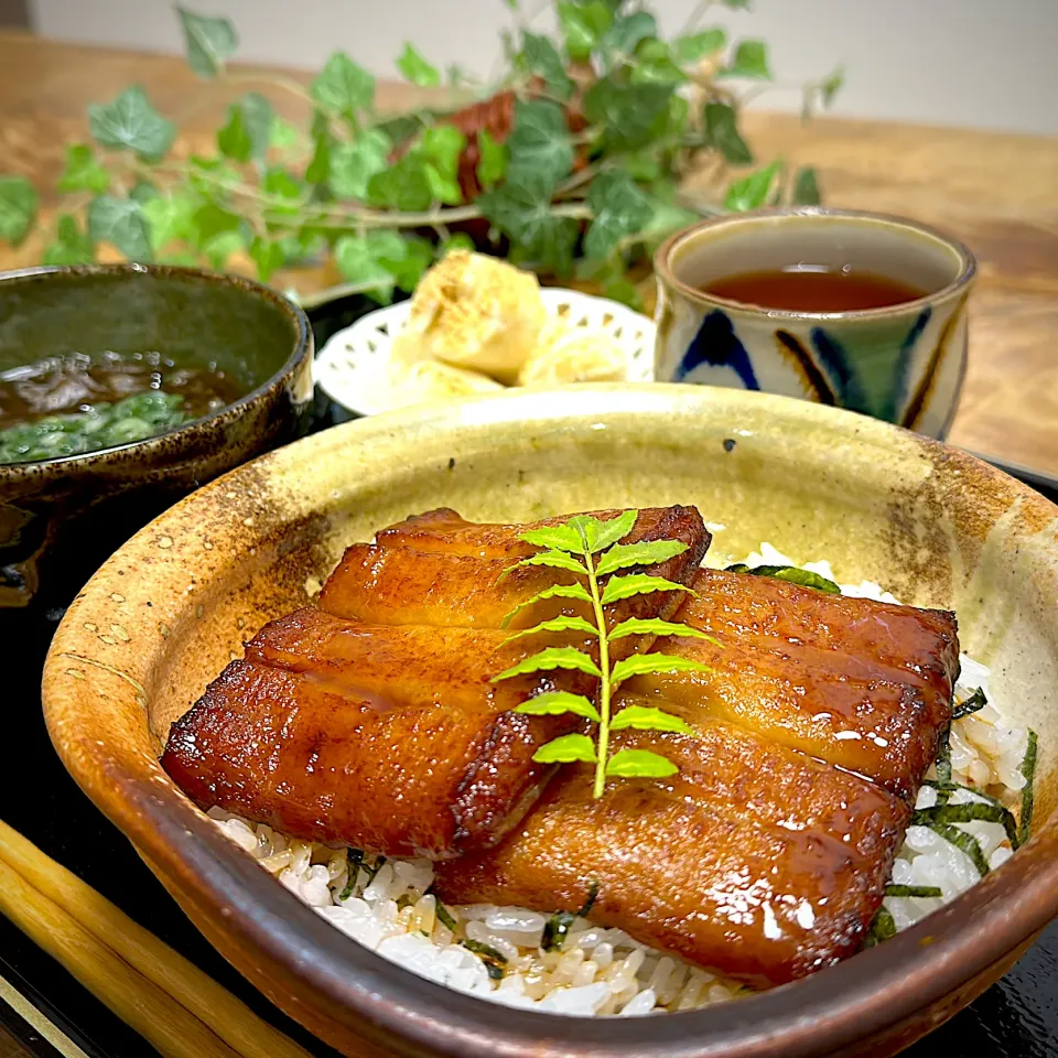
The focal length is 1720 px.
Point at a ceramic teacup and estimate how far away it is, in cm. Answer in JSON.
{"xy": [820, 344], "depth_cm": 39.2}
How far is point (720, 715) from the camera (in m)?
0.29
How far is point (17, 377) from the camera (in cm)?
43.2
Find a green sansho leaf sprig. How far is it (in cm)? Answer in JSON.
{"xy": [592, 565], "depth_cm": 31.1}
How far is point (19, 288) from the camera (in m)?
0.43
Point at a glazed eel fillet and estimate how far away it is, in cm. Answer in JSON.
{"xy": [400, 692], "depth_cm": 29.9}
